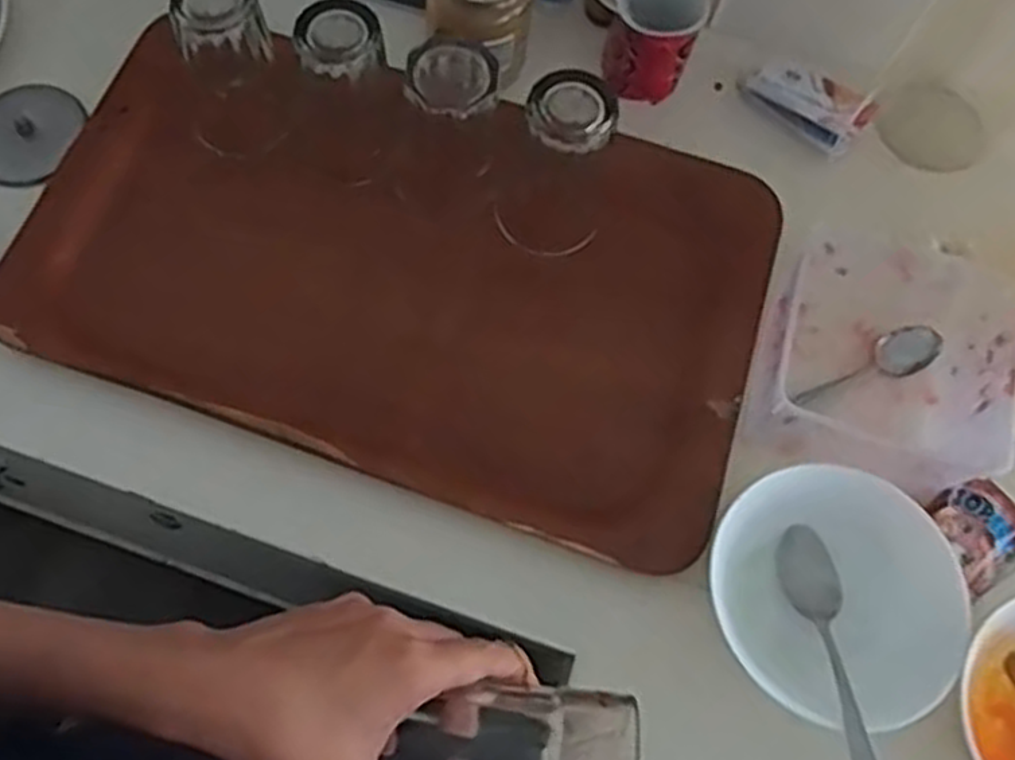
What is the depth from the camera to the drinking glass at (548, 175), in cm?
63.6
